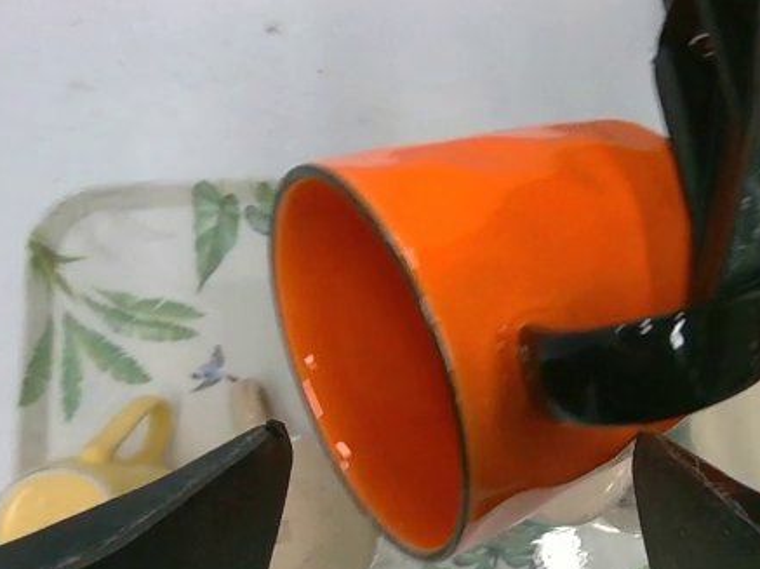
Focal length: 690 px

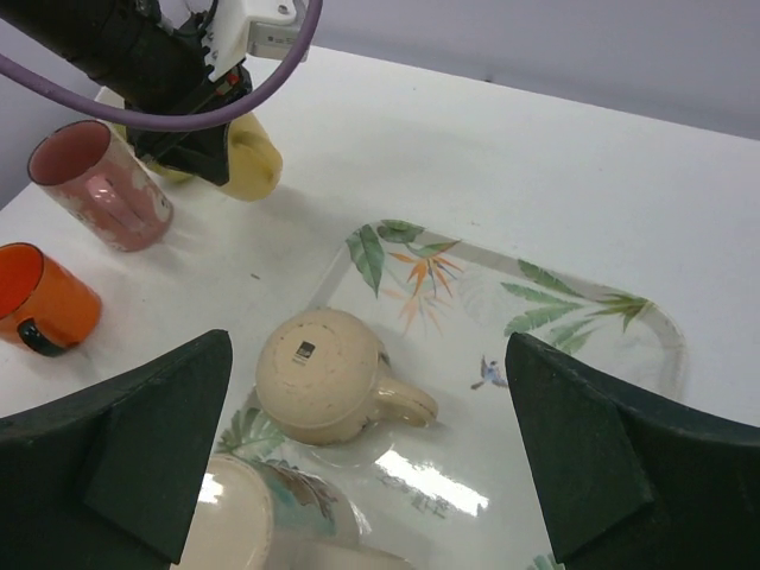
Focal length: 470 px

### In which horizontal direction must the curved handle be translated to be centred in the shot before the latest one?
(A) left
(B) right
A

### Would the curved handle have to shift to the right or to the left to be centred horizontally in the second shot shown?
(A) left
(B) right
B

